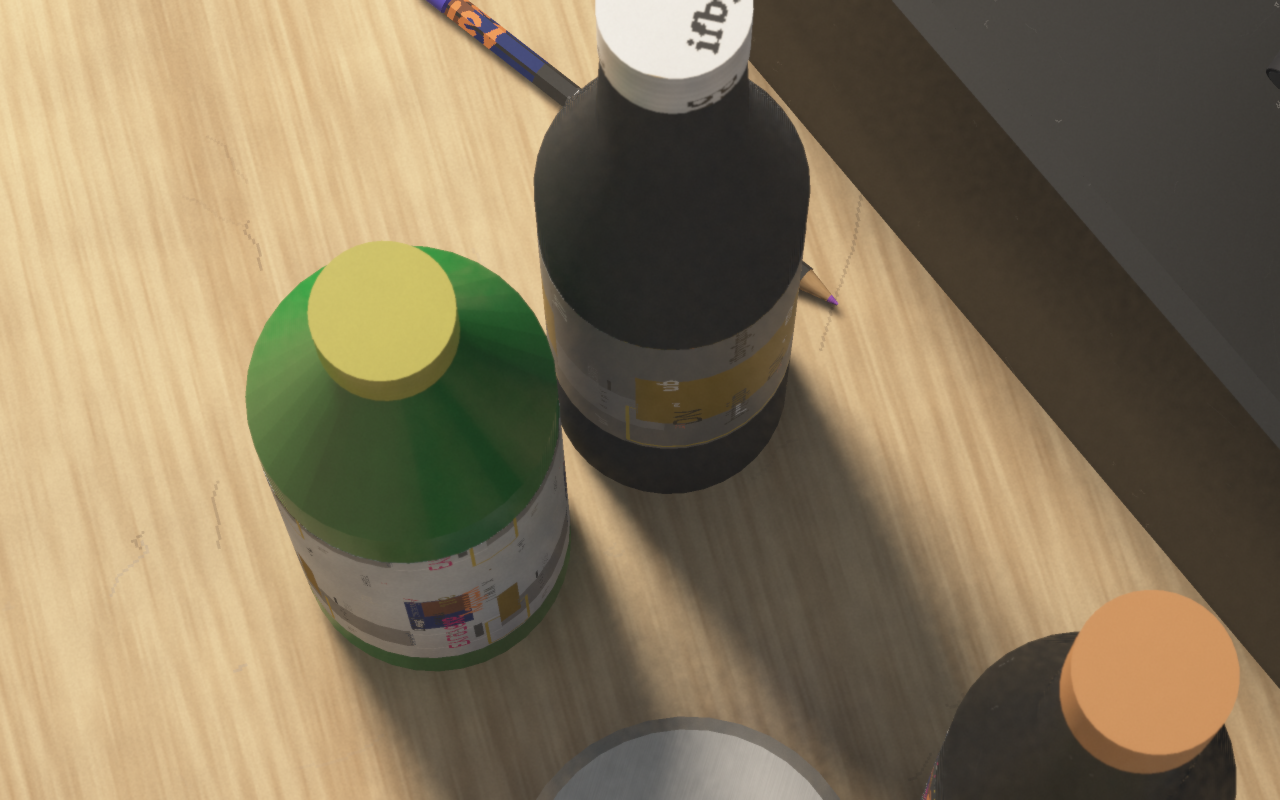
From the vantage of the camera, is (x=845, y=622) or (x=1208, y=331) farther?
(x=845, y=622)

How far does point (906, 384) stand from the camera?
0.849m

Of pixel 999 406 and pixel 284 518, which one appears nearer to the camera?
pixel 284 518

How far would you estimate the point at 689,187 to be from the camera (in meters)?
0.676

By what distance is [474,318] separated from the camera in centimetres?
69.8

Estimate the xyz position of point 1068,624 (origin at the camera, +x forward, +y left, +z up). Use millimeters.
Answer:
(830, -107, -56)

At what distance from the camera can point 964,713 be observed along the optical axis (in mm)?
677

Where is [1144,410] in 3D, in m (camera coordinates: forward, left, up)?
(0.779, -0.118, -0.002)

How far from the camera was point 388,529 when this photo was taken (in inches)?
27.85

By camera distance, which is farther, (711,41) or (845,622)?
(845,622)

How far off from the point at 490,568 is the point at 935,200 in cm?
15.2

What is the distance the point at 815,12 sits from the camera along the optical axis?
0.803 metres

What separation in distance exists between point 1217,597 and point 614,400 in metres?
0.163

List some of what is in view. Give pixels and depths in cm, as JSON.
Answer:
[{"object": "bottle", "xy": [415, 453], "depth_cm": 69.3}]

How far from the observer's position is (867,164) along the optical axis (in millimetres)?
844

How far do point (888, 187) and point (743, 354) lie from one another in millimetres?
110

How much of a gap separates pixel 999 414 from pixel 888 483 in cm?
3.4

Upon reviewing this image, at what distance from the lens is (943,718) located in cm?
82.2
